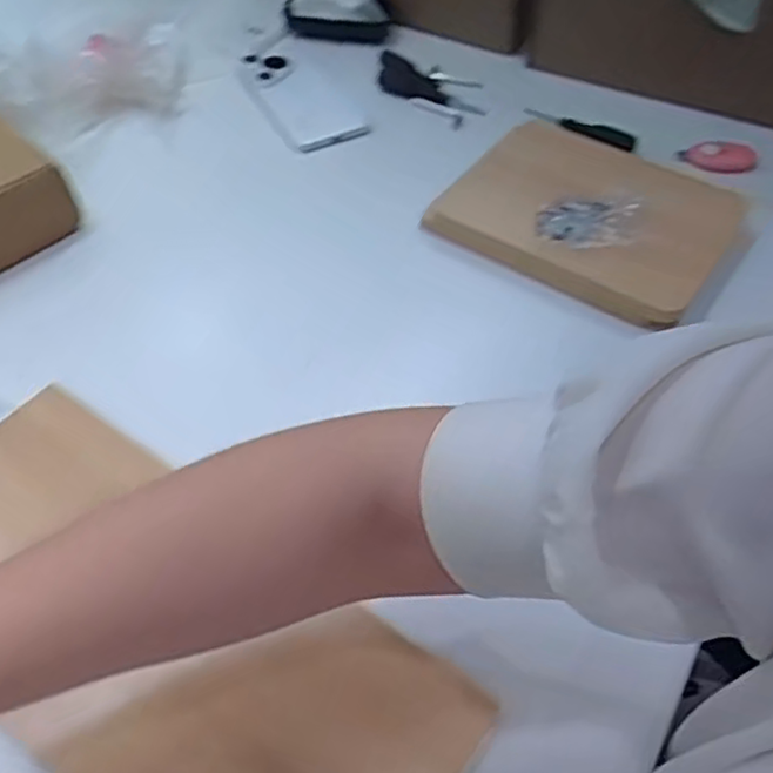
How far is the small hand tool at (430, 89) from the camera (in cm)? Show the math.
Edges: (378, 73), (485, 113)
Real size across the line of sight ≈ 11.1 cm
Apparent size = sqrt((485 - 378)^2 + (113 - 73)^2) = 114 px
Focal length ≈ 790 px
Distance from the camera = focal length * real size / apparent size = 790 * 11.1 / 114 = 76.9 cm
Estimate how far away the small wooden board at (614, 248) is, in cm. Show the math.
Edges: (475, 162), (712, 271)
Real size across the line of sight ≈ 20.9 cm
Apparent size = sqrt((712 - 475)^2 + (271 - 162)^2) = 261 px
Distance from the camera = focal length * real size / apparent size = 790 * 20.9 / 261 = 63.3 cm
